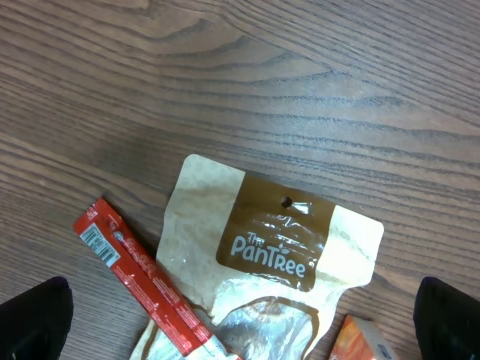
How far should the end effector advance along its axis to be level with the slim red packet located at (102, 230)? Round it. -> 5 inches
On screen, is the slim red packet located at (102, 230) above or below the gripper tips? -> above
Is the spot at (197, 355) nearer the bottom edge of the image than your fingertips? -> yes
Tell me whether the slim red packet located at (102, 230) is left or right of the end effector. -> left
